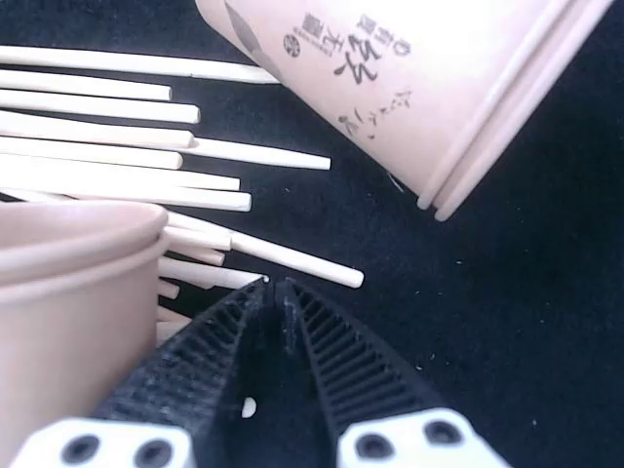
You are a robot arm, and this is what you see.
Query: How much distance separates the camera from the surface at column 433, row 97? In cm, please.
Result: 9.7 cm
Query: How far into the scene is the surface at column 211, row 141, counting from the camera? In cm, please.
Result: 14.6 cm
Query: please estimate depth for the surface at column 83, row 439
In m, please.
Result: 0.075 m
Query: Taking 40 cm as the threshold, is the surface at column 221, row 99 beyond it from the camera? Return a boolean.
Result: false
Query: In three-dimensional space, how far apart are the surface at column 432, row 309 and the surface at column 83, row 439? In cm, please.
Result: 10.1 cm
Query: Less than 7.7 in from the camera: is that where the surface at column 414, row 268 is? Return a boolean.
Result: true
